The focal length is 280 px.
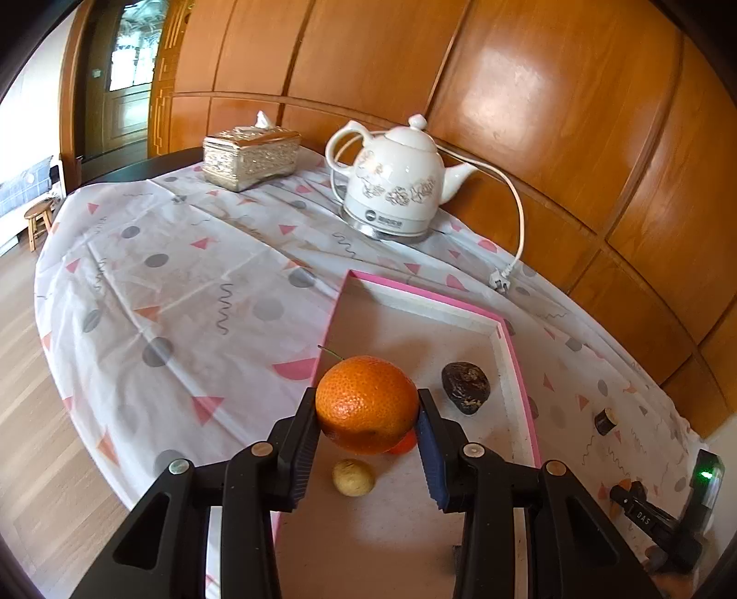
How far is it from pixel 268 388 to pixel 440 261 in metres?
0.281

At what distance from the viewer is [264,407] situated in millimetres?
191

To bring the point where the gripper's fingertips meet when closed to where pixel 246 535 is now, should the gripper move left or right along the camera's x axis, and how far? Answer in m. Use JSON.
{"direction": "left", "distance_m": 0.024}

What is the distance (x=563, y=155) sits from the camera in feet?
1.077

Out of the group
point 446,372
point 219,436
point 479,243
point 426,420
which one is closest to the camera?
point 426,420

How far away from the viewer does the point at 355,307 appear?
0.931ft

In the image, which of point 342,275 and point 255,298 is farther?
point 342,275

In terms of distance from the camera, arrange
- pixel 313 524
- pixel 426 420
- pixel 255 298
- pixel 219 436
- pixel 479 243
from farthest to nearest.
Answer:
pixel 479 243
pixel 255 298
pixel 219 436
pixel 313 524
pixel 426 420

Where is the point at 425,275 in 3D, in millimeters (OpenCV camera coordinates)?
(78, -60, 364)

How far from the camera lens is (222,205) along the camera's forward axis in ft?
1.247

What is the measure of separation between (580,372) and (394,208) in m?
0.374

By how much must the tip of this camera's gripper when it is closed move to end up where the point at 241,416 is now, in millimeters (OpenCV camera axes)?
(-88, 33, 48)

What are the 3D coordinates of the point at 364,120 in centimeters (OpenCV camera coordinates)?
(-0.4, -41.8, 48.5)

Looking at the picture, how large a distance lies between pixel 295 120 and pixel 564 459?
32.27 inches

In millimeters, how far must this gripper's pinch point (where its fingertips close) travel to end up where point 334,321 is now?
140

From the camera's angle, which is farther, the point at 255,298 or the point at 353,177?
the point at 353,177

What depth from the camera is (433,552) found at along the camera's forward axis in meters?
0.140

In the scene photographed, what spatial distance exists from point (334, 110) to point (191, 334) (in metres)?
0.564

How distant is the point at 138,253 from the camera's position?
10.26 inches

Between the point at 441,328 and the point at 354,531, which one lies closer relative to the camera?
the point at 354,531

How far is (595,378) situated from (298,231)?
506 millimetres

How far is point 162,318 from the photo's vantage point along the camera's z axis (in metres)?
0.213

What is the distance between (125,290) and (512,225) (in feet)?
1.925

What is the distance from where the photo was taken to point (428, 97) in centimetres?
39.4

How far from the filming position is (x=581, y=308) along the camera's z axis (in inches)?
16.80

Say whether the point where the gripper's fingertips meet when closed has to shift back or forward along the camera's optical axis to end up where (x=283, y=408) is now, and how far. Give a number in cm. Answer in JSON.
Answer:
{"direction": "forward", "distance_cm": 6.4}

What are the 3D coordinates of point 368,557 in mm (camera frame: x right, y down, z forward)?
(2, 148, 131)
